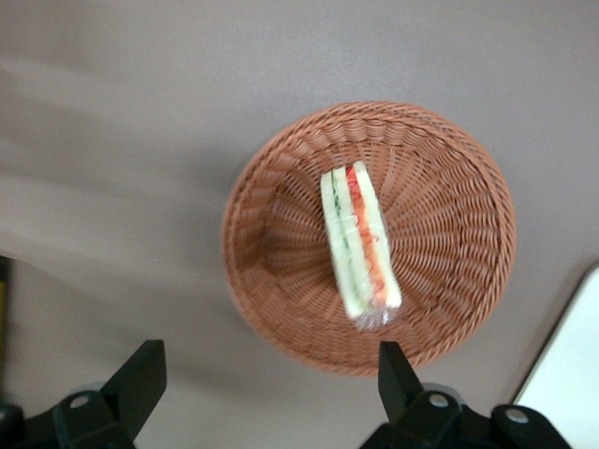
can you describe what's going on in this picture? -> a wrapped sandwich sits in a round brown woven basket on a plain grey surface. two black gripper fingers reach in from the bottom, and part of a flat whitish object shows at the right edge.
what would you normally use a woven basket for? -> it's normally used for holding or serving things like bread, fruit or snacks.
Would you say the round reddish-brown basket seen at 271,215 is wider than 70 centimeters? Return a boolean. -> False
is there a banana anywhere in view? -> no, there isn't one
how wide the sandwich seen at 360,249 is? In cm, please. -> 5.2
